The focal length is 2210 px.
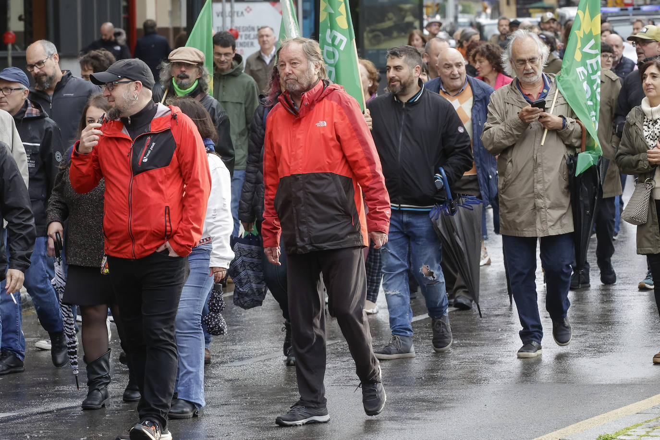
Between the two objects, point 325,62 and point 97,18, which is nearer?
point 325,62

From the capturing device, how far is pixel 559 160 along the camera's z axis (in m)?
14.9

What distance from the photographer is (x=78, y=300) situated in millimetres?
13227

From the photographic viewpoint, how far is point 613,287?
20.3 metres

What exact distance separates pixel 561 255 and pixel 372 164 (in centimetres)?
343

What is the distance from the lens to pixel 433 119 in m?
15.4

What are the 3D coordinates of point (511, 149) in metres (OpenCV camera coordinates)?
(1.24, -0.48, 15.11)

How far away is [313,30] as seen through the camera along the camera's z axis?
34.5 metres

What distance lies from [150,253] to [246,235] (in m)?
4.03

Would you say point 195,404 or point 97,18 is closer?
point 195,404

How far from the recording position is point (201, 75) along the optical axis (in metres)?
17.0

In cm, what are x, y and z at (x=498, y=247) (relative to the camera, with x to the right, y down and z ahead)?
(201, 32, 2636)

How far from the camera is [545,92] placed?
15.1 metres

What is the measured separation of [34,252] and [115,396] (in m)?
2.65

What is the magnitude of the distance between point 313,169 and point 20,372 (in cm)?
440

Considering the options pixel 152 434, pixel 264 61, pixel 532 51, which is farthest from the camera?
pixel 264 61

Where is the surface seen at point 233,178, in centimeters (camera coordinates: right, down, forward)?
(-96, -41, 2198)

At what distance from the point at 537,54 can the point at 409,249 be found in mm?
1802

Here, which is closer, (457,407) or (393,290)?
(457,407)

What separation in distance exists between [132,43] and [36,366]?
32497 millimetres

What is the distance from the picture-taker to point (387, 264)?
1562 cm

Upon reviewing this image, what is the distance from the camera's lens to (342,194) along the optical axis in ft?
39.0

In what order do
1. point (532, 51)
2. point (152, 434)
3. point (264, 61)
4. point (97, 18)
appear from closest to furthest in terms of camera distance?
point (152, 434) < point (532, 51) < point (264, 61) < point (97, 18)
